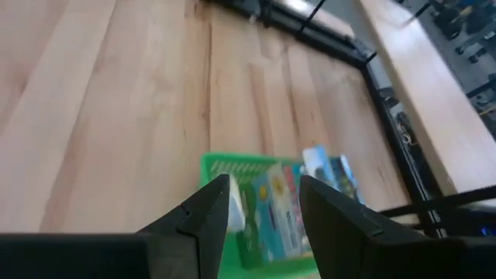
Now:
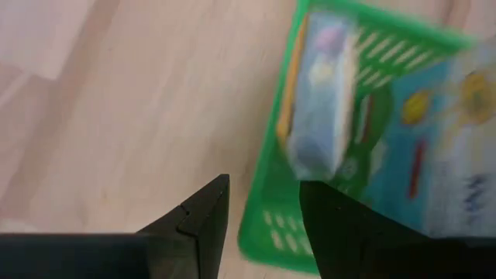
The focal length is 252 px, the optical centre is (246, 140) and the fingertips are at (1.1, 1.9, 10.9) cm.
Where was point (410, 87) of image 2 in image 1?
[259, 184]
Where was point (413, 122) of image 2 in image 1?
[264, 198]
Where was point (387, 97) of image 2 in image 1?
[252, 189]
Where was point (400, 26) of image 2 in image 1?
[243, 158]
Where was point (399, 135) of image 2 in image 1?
[262, 205]
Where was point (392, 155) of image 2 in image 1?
[262, 214]
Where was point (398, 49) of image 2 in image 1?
[248, 166]
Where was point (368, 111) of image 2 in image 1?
[246, 198]
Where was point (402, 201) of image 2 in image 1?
[273, 231]
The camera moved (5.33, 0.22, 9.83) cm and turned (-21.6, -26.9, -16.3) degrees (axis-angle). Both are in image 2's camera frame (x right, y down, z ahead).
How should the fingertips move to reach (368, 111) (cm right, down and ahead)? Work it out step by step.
Match in image 1: (246, 198)
Lens distortion: small
With the camera's turn undone = (246, 198) rotated by (21.6, 26.9, 16.3) degrees = (368, 118)
Disparity in y = 118 - 111 = 7 px, too small to triangulate
Depth ≈ 12.7 cm
Right of the camera = (x - centre x) · depth / focal length = (368 - 246) · 12.7 / 252 = 6.1 cm
Down from the camera = (y - centre y) · depth / focal length = (111 - 140) · 12.7 / 252 = -1.5 cm
Offset = (right, down, depth) - fingertips = (6.1, -1.5, 12.7) - (1.1, 1.9, 10.9) = (5.0, -3.4, 1.8) cm
Between the fingers? no
